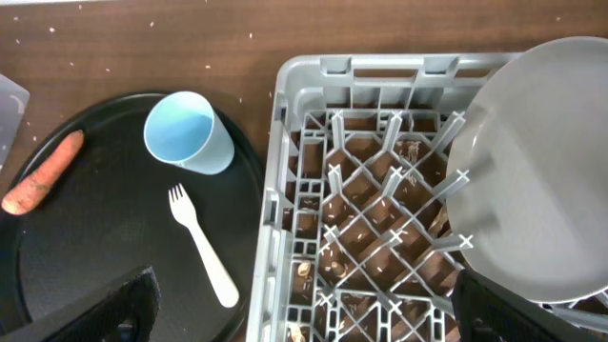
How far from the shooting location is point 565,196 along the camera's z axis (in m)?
0.215

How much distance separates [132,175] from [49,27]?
1.106 ft

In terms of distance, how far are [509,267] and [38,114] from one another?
62.0 cm

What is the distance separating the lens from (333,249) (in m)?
0.336

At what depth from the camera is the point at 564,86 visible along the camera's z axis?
0.221 meters

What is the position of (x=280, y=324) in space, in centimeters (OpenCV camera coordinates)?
(-2.2, 14.7, 29.6)

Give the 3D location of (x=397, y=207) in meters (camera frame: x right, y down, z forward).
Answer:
(0.099, 0.038, 0.328)

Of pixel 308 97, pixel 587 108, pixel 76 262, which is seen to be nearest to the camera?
pixel 587 108

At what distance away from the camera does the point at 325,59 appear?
298mm

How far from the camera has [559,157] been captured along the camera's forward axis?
223 millimetres

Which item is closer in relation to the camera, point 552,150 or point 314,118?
point 552,150

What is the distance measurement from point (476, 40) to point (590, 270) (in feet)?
1.016

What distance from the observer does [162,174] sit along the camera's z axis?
1.286ft

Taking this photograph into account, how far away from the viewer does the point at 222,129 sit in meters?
0.329

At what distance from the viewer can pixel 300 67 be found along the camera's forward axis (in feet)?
0.988

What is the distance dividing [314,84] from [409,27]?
18.3cm

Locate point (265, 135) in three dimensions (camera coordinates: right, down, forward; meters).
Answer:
(-0.049, -0.045, 0.391)

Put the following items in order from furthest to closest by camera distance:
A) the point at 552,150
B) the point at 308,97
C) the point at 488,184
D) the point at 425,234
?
the point at 308,97 > the point at 425,234 > the point at 488,184 > the point at 552,150

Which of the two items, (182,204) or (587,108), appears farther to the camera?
(182,204)

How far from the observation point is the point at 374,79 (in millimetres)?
324

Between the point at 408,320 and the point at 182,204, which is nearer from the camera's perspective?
the point at 408,320

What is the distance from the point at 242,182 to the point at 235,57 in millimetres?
186

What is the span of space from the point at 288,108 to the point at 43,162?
34.2 centimetres
